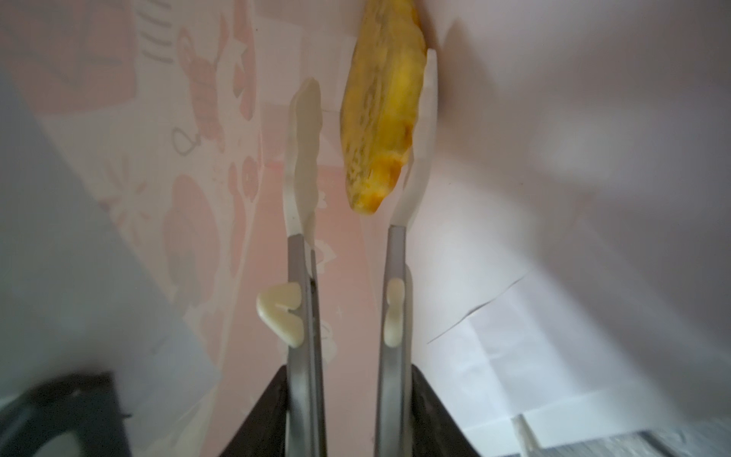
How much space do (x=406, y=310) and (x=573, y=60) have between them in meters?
0.092

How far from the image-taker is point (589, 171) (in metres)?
0.085

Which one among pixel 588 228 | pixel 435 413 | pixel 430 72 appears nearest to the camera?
pixel 435 413

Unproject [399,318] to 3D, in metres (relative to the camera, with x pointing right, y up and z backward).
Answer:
(0.017, -0.027, -0.085)

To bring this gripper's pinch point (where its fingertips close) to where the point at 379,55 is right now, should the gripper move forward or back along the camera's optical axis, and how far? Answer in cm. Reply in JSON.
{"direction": "forward", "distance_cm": 5.7}

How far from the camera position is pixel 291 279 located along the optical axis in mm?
90

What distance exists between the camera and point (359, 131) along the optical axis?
0.168m

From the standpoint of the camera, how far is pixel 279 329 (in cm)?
7.9

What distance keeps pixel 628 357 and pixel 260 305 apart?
13.1 cm

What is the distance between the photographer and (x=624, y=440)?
9.5 cm

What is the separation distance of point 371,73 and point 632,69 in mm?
119

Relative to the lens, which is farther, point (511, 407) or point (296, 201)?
point (511, 407)

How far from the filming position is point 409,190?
0.100m

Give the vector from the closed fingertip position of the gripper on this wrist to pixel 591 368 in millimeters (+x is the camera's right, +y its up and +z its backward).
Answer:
(98, -1, -8)

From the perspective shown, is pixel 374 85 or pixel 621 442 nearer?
pixel 621 442

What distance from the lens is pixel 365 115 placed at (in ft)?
0.532

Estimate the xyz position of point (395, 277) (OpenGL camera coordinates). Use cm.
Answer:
(1.6, -1.5, -9.0)

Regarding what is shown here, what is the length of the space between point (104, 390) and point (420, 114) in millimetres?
138

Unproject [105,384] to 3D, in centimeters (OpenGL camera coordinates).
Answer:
(-7.2, -4.3, -7.5)

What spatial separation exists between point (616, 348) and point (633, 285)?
25 millimetres

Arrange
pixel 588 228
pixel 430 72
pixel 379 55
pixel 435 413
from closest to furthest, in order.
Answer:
pixel 435 413, pixel 588 228, pixel 430 72, pixel 379 55

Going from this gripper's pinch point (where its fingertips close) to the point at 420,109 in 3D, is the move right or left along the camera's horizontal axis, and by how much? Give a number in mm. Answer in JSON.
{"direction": "right", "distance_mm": 30}

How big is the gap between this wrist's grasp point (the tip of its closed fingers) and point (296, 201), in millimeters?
64

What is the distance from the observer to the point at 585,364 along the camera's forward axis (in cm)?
10.4

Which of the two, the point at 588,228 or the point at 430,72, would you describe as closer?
the point at 588,228

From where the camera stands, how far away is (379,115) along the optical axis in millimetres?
144

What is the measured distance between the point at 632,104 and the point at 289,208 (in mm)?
110
